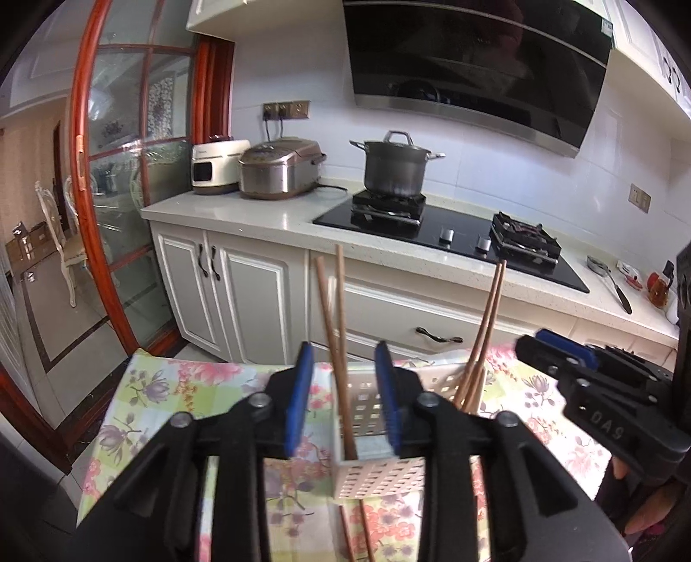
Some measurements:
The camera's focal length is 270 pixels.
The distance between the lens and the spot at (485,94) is 636 millimeters.
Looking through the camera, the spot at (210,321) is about 1008 millimeters away.
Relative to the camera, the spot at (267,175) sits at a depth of 822 millimeters.
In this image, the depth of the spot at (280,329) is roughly 862 millimeters.
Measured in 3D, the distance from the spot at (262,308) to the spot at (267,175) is 445 millimeters.
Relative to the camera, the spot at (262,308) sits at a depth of 841 millimeters.
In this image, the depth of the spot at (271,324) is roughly 864 millimeters.
